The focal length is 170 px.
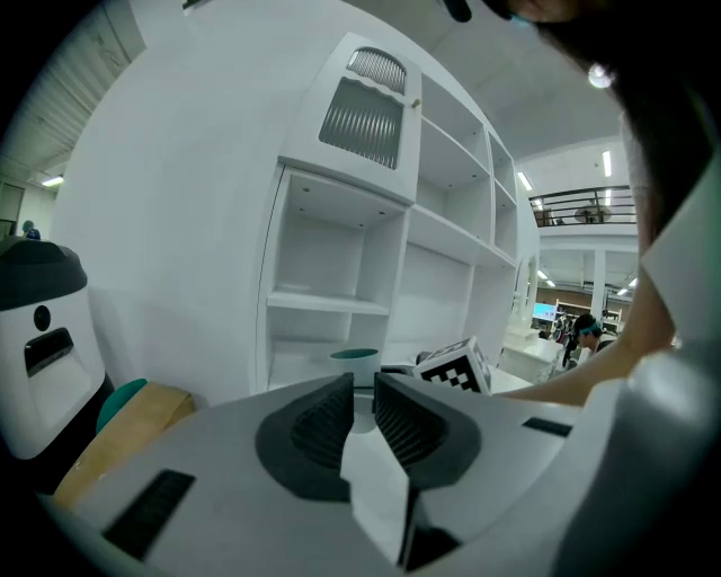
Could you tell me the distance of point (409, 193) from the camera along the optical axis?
0.343 meters

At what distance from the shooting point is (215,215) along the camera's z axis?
13.32 inches

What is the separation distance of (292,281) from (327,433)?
484 millimetres

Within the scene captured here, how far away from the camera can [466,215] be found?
61.5 centimetres

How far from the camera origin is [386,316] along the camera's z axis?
38.4 cm

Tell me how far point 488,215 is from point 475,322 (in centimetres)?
57.0

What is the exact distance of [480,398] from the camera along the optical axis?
61 millimetres

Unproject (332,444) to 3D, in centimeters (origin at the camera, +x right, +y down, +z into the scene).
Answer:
(-1.6, 8.9, 7.7)

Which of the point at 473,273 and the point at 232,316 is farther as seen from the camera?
the point at 473,273

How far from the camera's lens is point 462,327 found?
2.895 feet

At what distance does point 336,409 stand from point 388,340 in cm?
31.3

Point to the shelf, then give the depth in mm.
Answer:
(371, 260), 495 mm

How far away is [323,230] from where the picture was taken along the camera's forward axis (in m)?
0.521

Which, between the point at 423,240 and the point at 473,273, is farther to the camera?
the point at 473,273

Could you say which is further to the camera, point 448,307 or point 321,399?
point 448,307

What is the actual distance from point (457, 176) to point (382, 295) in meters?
0.628

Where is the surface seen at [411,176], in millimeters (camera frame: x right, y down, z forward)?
(117, -262, 342)

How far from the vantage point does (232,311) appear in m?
0.418
